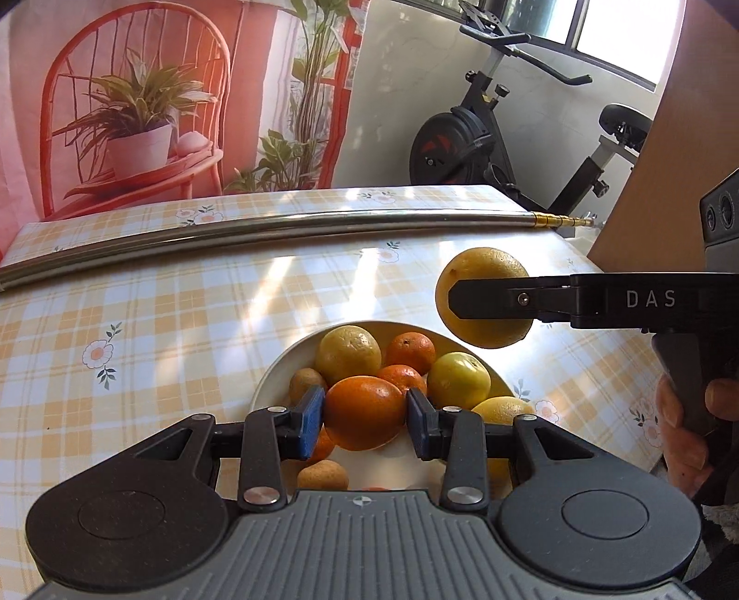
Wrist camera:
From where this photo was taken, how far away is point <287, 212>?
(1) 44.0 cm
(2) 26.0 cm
1
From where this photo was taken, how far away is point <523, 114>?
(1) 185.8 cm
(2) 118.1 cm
2
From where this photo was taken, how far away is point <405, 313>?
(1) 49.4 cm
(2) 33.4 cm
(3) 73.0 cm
2
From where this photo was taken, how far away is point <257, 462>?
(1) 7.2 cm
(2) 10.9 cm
1
